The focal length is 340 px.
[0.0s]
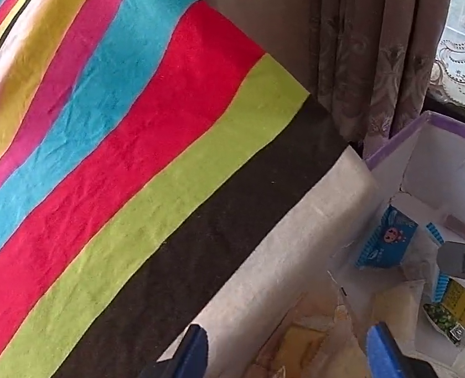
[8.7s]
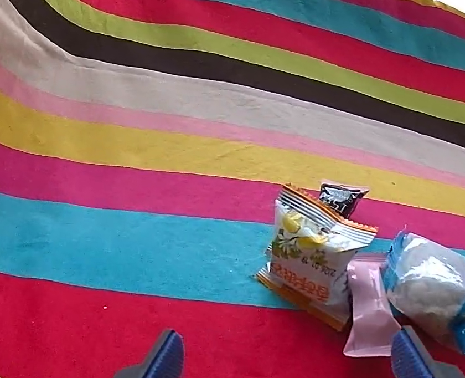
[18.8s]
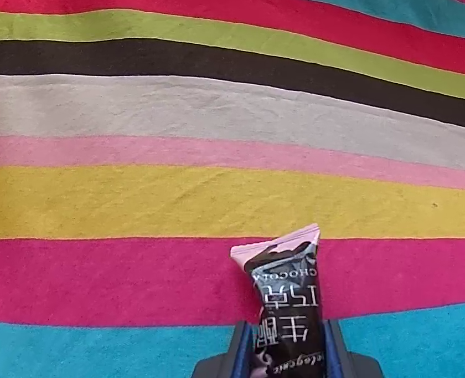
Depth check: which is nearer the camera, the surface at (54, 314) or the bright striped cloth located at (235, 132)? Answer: surface at (54, 314)
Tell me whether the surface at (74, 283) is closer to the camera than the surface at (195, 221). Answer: Yep
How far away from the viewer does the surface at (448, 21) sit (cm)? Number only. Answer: 33.3
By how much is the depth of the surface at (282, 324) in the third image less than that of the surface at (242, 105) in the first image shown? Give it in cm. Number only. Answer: 13.3
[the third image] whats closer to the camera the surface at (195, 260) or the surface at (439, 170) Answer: surface at (195, 260)
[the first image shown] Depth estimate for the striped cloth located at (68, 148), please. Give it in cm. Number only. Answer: 25.8
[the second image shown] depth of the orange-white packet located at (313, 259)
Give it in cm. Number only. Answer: 16.6
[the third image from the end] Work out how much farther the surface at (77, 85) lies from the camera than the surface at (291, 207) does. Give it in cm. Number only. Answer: 7.6
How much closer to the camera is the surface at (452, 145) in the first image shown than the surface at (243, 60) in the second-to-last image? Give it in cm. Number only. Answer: 10.1
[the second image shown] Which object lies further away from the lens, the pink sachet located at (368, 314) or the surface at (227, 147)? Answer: surface at (227, 147)
